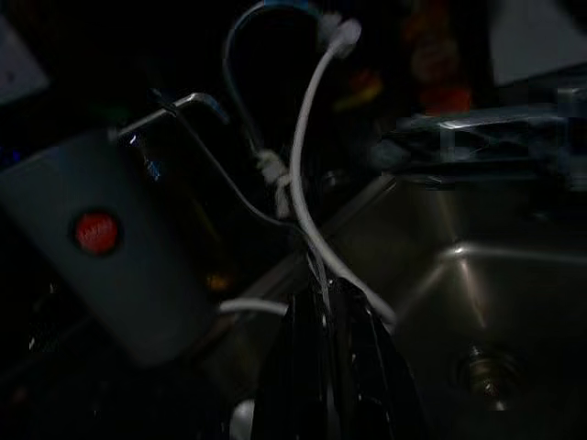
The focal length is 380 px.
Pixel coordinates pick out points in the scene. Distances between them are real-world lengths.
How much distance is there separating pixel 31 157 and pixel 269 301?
0.301 metres

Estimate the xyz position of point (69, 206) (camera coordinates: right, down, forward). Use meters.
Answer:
(-0.203, -0.012, 0.327)

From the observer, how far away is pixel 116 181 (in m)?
0.350

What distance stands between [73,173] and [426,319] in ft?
1.664

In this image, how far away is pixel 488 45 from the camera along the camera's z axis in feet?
2.370

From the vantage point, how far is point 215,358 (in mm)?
421

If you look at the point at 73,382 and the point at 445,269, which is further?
the point at 445,269

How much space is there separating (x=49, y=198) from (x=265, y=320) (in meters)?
0.272

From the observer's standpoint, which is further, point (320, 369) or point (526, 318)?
point (526, 318)

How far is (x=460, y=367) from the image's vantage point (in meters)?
0.497

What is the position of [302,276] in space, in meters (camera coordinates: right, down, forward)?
(0.007, 0.078, 0.514)

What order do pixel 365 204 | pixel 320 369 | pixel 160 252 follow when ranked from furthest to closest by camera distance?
pixel 365 204
pixel 160 252
pixel 320 369

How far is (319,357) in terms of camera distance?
7.6 cm

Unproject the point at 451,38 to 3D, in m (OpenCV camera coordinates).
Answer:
(0.261, -0.308, 0.623)

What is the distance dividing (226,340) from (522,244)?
475 mm

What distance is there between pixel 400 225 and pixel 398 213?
0.072 feet

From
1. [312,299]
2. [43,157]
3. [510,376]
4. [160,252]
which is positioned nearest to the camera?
[312,299]

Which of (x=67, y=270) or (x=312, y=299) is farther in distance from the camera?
(x=67, y=270)

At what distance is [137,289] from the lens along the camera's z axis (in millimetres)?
363

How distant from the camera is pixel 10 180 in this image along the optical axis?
31.3cm

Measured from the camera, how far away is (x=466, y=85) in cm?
65.2

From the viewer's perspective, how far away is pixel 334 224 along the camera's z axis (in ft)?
1.837

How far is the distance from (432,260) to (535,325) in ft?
0.593
